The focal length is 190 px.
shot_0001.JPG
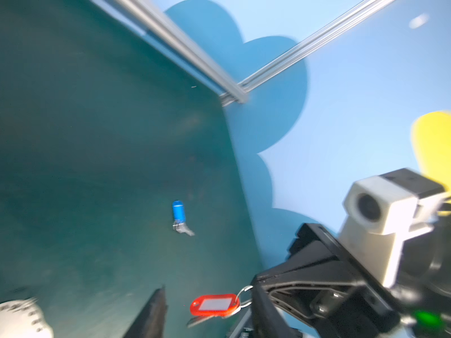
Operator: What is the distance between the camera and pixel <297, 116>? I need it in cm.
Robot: 71.8 cm.
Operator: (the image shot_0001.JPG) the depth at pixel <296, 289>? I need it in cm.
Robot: 16.4 cm.
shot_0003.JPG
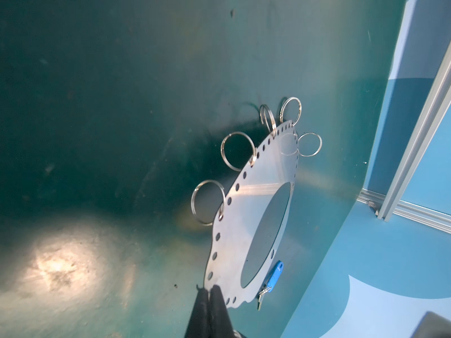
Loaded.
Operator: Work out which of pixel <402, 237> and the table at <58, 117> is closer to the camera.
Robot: The table at <58, 117>.
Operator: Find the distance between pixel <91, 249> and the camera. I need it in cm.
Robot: 8.4 cm.
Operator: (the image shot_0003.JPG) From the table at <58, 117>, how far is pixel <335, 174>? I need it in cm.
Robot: 40.0 cm.
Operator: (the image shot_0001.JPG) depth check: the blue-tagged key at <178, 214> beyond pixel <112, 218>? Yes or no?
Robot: Yes.
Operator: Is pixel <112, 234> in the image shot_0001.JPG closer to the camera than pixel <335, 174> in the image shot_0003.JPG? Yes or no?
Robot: Yes.
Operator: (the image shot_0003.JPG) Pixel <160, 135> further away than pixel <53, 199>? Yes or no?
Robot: Yes.
